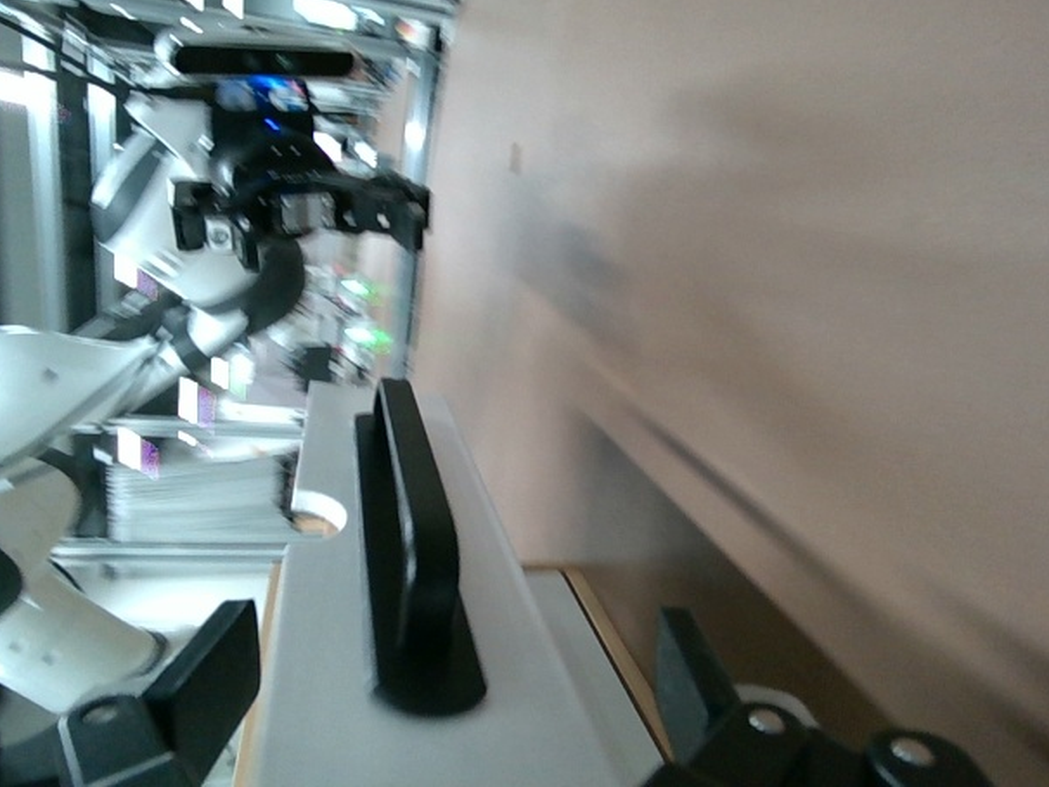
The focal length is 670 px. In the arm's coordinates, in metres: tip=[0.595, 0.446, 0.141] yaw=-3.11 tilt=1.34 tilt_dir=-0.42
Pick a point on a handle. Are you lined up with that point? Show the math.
Handle: at (409, 547)
Going straight down, the gripper lands at: (925, 605)
Error right in the image: about -0.014 m
Error up in the image: about 0.018 m
Image right, in the arm's axes = (cos(yaw), sin(yaw)) = (cos(-3.11), sin(-3.11)) = (-1.000, -0.032)
Image up, in the arm's axes = (-sin(yaw), cos(yaw)) = (0.032, -1.000)
Move = error right * image right + error up * image up = -0.014 * (-1.000, -0.032) + 0.018 * (0.032, -1.000) = (0.015, -0.018) m
Goal = tip + move = (0.595, 0.446) + (0.015, -0.018) = (0.610, 0.428) m
Length of the move = sqrt(0.015^2 + (-0.018)^2) = 0.023 m
Lined up (within 0.02 m)? 0.023 >= 0.02, so no
